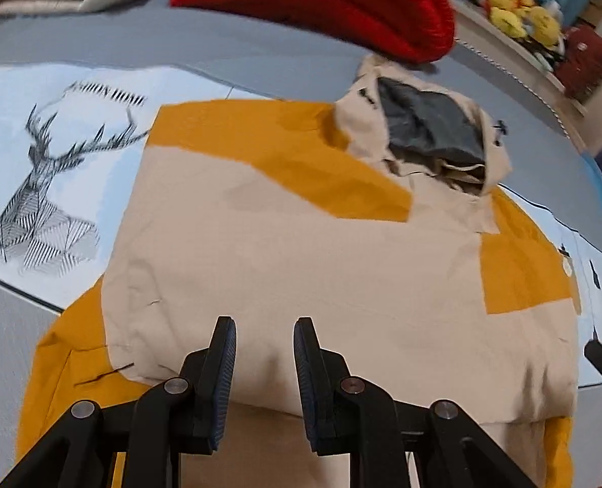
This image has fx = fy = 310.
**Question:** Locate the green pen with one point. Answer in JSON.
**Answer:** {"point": null}

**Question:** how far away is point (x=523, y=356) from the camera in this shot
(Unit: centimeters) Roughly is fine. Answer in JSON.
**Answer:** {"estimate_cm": 28}

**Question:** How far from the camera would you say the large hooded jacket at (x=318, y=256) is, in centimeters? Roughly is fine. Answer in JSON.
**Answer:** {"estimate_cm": 25}

